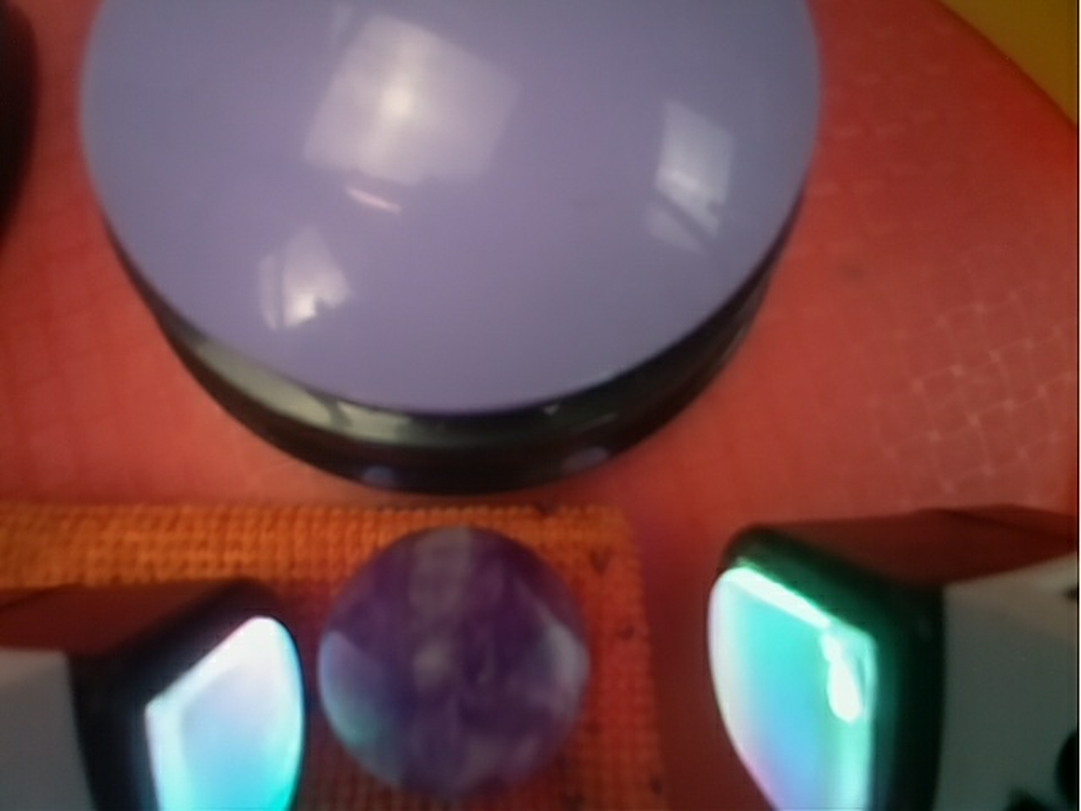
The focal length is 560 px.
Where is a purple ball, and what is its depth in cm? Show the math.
Location: (451, 661)
Opposite edges: (333, 727), (568, 601)
Apparent size = √((568 - 333)² + (727 - 601)²) = 267 px
True size ≈ 2.3 cm
Depth = focal length × true size / apparent size = 560 × 2.3 / 267 = 4.8 cm
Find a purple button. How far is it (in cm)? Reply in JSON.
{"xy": [448, 203], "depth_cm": 4.4}
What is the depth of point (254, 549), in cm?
6.6
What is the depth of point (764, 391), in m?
0.081
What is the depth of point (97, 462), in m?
0.075
